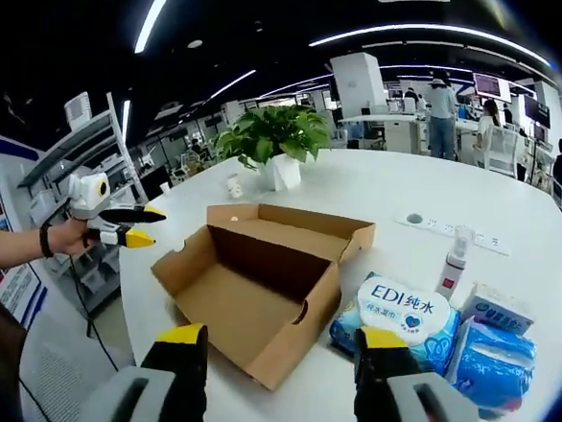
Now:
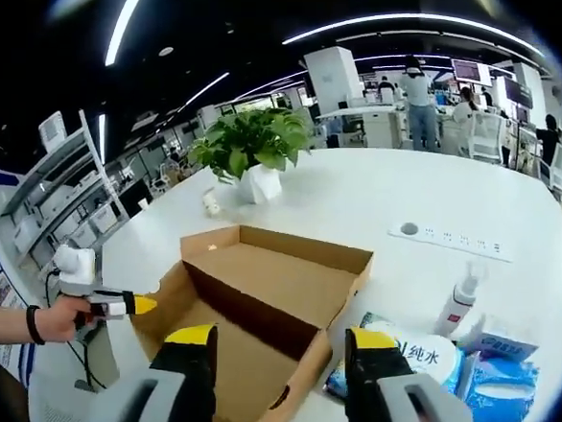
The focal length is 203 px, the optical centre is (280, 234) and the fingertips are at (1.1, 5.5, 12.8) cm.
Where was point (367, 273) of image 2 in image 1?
[370, 235]
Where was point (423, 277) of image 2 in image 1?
[423, 255]
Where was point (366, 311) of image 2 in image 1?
[371, 270]
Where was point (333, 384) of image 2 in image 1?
[338, 329]
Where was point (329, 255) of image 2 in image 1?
[337, 227]
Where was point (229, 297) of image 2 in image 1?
[246, 256]
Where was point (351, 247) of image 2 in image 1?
[356, 220]
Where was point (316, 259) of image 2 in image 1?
[326, 231]
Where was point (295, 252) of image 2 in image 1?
[310, 227]
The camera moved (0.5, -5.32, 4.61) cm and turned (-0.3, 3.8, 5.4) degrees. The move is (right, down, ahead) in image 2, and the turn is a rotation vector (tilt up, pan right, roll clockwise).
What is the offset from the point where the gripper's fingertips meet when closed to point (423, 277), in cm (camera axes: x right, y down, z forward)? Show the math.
In image 1: (423, 255)
Lens distortion: too large to triangulate
Depth: about 26.1 cm
Right of the camera: about 22.9 cm
Down from the camera: about 7.0 cm
Offset = (right, down, depth) - fingertips = (22.9, 7.0, 26.1) - (1.1, 5.5, 12.8) = (21.8, 1.5, 13.3) cm
Would closing now pinch that exact spot? no
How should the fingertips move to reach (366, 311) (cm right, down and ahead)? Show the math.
In image 1: (371, 270)
Lens distortion: too large to triangulate
Depth: about 25.7 cm
Right of the camera: about 12.3 cm
Down from the camera: about 11.0 cm
Offset = (right, down, depth) - fingertips = (12.3, 11.0, 25.7) - (1.1, 5.5, 12.8) = (11.2, 5.5, 12.9) cm
Would closing now pinch that exact spot? no
